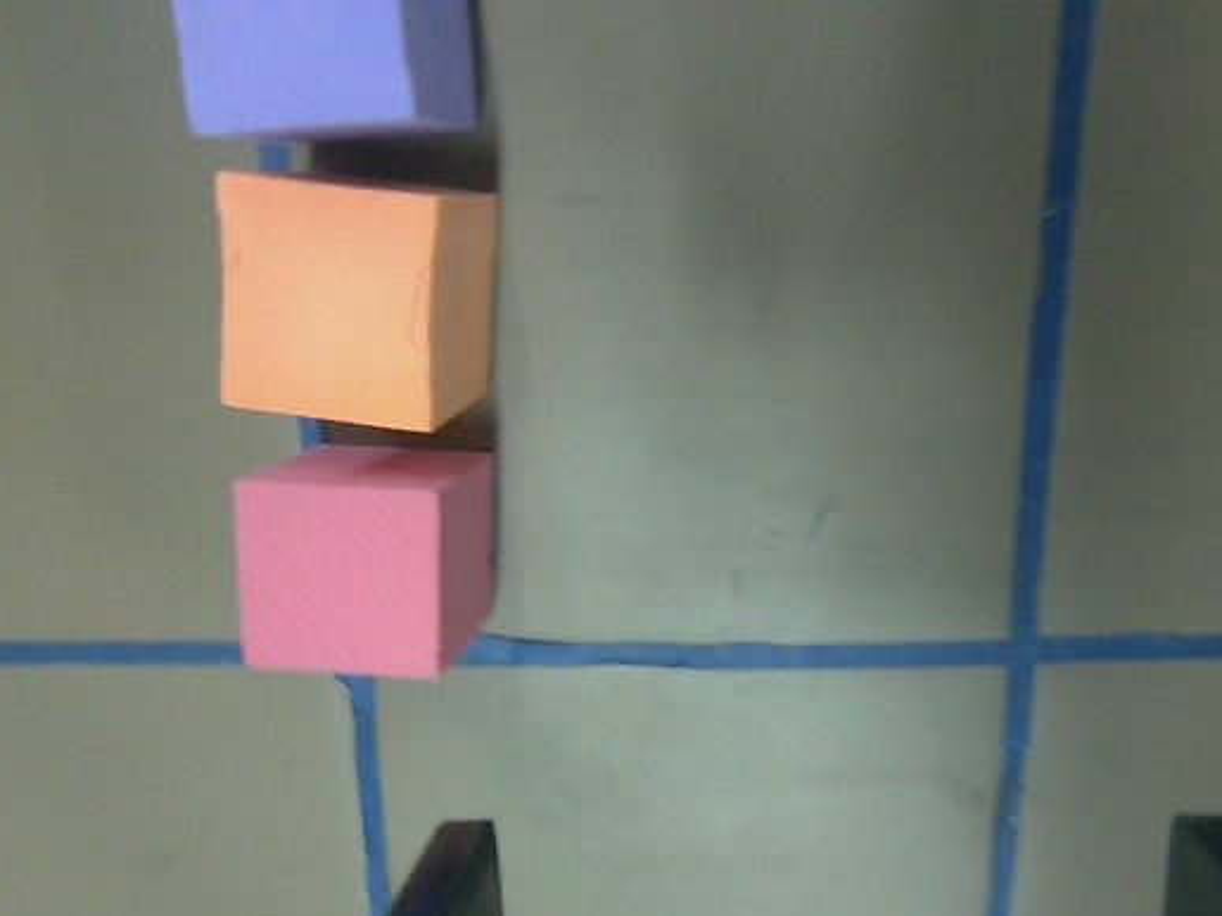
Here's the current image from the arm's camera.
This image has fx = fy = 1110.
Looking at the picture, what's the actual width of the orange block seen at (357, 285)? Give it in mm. roughly 77 mm
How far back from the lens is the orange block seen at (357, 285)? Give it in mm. roughly 299 mm
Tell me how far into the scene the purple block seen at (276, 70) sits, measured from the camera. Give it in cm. roughly 27.4 cm
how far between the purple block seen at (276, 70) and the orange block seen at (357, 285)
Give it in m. roughly 0.055 m
